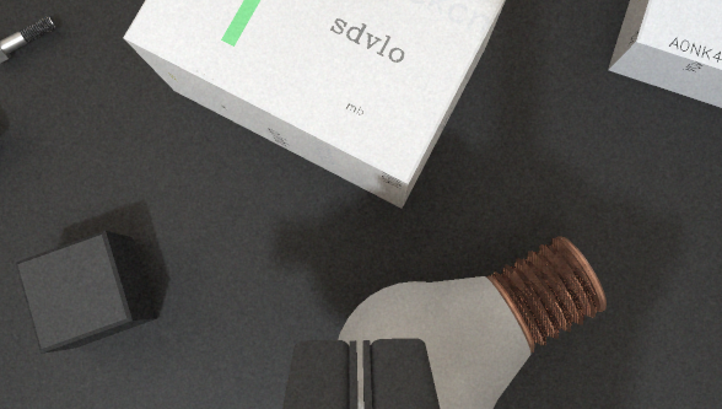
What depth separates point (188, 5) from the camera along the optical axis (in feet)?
0.677

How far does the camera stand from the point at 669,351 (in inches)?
9.67

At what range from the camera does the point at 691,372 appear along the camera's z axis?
0.802ft

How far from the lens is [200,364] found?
24.8 centimetres

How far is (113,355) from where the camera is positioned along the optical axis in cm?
24.9

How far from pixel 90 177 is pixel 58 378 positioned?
0.066m

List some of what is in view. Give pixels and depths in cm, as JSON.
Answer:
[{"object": "bulb", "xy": [480, 327], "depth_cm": 20.7}, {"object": "box", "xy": [318, 30], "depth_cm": 20.5}, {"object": "cube", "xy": [85, 291], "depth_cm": 22.4}]

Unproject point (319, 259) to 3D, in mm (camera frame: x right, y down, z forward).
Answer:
(-14, 18, 252)

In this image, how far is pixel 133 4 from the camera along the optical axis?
0.867ft

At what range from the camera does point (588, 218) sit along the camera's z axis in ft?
0.825

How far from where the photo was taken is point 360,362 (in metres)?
0.206

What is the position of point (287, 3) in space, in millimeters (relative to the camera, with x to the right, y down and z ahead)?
(-20, -55, 206)
